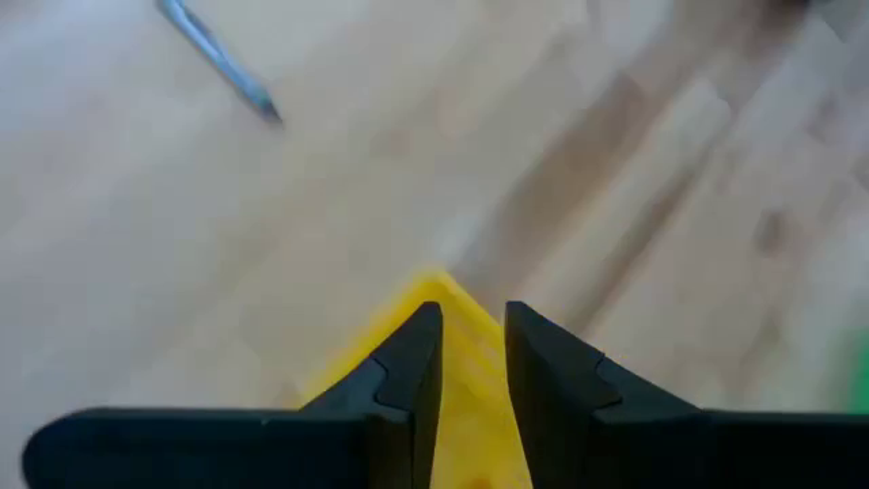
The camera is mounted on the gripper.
left-right and up-down from the gripper axis to the yellow tray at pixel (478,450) (millimeters):
right: 10; down: 110
forward distance from the fingertips along the approach axis to the yellow tray (millimeters):
70
